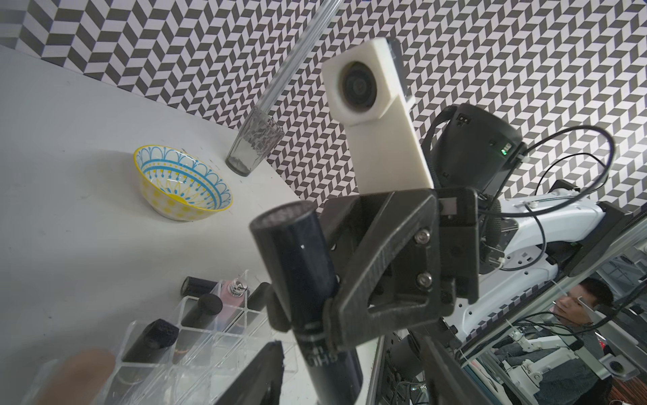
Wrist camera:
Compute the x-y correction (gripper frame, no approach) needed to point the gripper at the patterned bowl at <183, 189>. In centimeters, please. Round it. The gripper should go 25 centimeters left and 4 centimeters down.
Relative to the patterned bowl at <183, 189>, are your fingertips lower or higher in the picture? In the picture, the fingertips appear lower than the patterned bowl at <183, 189>.
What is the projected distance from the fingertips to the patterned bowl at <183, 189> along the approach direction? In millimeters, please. 275 millimeters.
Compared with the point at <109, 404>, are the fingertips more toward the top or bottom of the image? The fingertips are closer to the top edge than the point at <109, 404>.
